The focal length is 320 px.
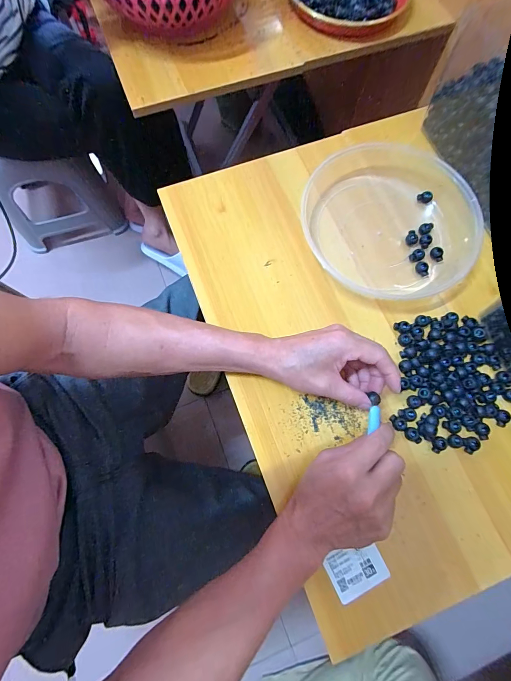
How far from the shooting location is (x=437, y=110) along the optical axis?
1.511 feet

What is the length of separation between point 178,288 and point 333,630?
52.9cm

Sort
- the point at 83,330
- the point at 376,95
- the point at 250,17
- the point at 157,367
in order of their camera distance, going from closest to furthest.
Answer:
1. the point at 83,330
2. the point at 157,367
3. the point at 250,17
4. the point at 376,95

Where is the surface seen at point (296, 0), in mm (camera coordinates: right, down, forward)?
(70, -586, 551)

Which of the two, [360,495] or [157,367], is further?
[157,367]

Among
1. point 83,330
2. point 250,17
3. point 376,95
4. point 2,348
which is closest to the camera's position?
point 2,348

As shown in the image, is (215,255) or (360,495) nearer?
(360,495)

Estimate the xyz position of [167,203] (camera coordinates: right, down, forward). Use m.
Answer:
(-0.124, -0.194, 0.453)

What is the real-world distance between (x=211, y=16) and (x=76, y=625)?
87.8 cm

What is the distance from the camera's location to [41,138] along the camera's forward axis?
2.260 feet

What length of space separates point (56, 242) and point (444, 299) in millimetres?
1055

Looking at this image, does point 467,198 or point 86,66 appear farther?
point 86,66

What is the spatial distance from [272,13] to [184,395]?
32.63 inches

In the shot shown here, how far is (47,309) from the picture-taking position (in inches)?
12.30

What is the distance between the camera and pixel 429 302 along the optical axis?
41.5 centimetres

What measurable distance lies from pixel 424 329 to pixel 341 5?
604 millimetres

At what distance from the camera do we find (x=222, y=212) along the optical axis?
1.475ft

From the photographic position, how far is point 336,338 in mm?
319

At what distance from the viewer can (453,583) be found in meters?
0.329

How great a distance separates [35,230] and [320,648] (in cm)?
128.6

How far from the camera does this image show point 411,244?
43.7cm

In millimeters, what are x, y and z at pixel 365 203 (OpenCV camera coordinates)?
(157, -195, 456)

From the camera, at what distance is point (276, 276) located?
427mm
